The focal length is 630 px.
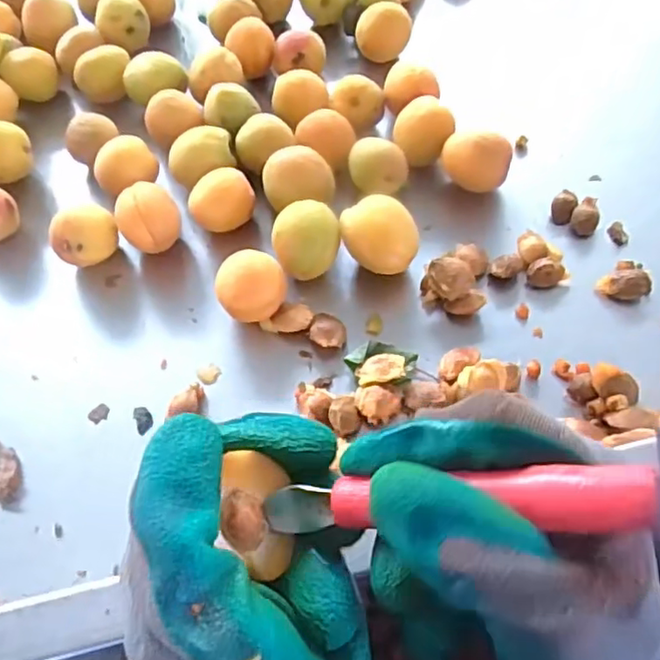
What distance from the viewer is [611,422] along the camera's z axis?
0.34 m

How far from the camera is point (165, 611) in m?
0.17

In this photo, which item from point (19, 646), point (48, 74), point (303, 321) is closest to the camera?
point (19, 646)

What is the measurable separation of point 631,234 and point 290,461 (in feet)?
1.05

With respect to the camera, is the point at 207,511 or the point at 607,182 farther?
the point at 607,182

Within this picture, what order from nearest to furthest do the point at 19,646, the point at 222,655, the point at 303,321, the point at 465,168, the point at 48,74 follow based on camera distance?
the point at 222,655, the point at 19,646, the point at 303,321, the point at 465,168, the point at 48,74

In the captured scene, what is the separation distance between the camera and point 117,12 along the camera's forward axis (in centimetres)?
51.5

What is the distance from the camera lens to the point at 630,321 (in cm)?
39.0

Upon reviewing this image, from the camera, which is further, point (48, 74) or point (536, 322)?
point (48, 74)

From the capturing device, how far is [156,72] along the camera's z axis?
47.5 centimetres

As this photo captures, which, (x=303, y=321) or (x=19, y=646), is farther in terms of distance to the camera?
(x=303, y=321)

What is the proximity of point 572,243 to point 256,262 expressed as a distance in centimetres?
21.6

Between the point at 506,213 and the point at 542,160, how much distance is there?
55 mm

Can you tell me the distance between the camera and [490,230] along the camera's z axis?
0.44m

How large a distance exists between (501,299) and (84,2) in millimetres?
446

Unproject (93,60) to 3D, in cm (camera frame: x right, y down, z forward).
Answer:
(-18.2, -20.7, 48.4)

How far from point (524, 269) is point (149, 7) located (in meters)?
0.40

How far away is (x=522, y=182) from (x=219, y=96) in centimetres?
22.7

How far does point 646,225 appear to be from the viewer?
42.7cm

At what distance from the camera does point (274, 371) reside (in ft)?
1.33

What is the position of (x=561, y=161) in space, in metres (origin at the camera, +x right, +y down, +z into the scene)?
(0.169, -0.122, 0.457)

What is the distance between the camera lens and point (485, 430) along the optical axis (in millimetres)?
179

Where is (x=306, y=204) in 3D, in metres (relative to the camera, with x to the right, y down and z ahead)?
(-0.014, -0.078, 0.393)
